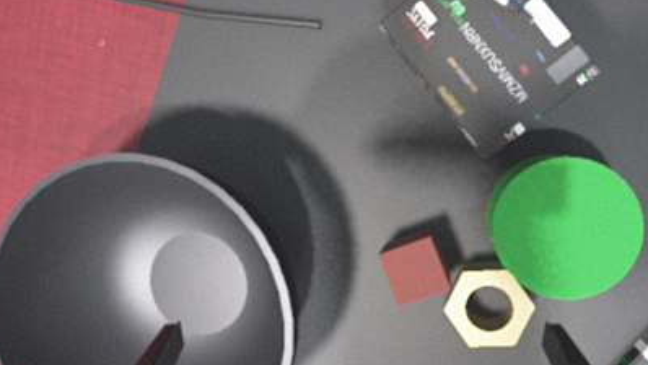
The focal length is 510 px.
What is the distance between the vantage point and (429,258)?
0.682 feet

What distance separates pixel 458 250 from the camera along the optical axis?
0.747 feet

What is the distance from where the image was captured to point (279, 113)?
9.58 inches

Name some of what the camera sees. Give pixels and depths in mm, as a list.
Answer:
- box [487,48]: 166 mm
- bowl [118,290]: 262 mm
- cylinder [564,225]: 187 mm
- nut [487,326]: 217 mm
- cube [415,266]: 210 mm

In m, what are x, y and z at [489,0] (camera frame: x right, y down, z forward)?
(0.055, -0.060, 0.164)

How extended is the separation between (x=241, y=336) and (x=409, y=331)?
0.082m

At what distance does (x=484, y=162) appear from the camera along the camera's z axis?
22.2 cm

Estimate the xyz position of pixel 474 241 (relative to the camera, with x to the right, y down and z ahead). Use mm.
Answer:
(69, 27, 226)

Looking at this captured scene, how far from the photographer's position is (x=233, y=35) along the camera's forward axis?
24.6 centimetres

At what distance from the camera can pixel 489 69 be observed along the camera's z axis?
0.545ft

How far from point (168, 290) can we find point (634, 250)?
211mm

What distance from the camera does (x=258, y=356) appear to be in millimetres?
240

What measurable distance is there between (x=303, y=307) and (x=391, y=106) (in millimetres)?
105

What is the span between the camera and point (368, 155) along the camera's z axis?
0.234 m
